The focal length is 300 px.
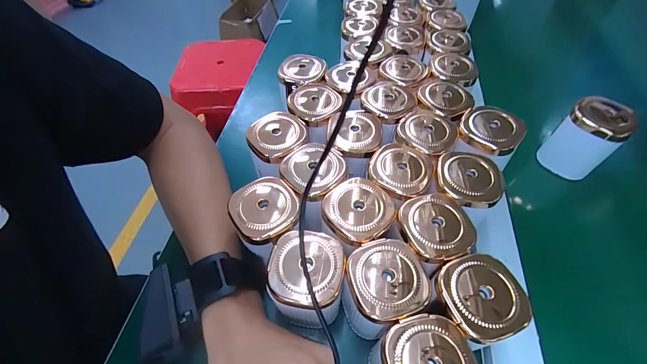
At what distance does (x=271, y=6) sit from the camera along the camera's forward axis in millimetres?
1538

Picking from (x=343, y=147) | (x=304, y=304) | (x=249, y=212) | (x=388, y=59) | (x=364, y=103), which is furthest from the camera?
(x=388, y=59)

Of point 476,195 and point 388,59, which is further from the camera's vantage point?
point 388,59

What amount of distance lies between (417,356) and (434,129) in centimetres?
19.2

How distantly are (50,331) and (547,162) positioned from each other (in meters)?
0.538

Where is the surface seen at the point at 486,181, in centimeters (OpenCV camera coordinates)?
(13.6, 0.0, 25.0)

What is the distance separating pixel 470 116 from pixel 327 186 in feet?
0.522

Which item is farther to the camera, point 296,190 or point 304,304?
point 296,190

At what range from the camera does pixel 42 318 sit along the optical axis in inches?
10.52

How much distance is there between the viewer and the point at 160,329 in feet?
0.724

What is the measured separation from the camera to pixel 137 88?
279 millimetres

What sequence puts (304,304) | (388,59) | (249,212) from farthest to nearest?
(388,59)
(249,212)
(304,304)

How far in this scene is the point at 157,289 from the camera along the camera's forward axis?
0.242 metres

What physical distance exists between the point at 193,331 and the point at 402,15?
1.442ft

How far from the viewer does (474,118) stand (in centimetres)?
28.9

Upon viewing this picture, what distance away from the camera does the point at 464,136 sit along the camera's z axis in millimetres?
290

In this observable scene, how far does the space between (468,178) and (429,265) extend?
0.087 m

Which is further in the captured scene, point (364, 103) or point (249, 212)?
point (364, 103)

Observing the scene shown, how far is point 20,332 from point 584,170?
1.880 feet

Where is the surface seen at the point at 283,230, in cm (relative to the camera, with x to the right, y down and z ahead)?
(-3.0, 3.7, 22.7)

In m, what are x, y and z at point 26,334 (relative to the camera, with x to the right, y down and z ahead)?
(-0.259, 0.133, 0.262)

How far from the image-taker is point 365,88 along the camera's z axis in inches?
12.68

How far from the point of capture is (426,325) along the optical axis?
7.39 inches
